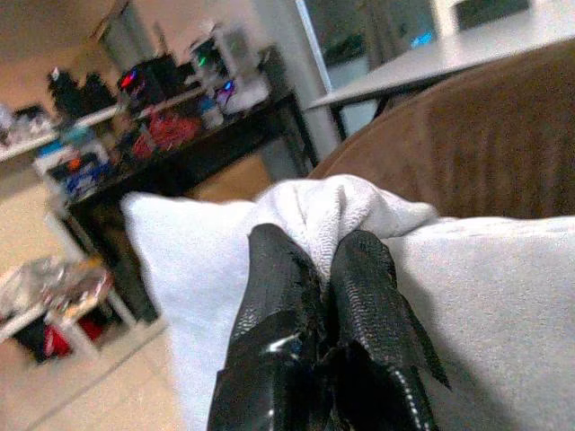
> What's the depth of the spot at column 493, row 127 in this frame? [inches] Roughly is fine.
22
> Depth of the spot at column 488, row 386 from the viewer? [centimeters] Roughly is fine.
8
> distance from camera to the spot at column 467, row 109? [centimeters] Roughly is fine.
61
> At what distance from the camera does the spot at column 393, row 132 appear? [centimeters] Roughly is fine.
69
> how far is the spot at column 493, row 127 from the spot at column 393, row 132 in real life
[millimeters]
174
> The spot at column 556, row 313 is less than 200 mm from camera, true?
Yes.
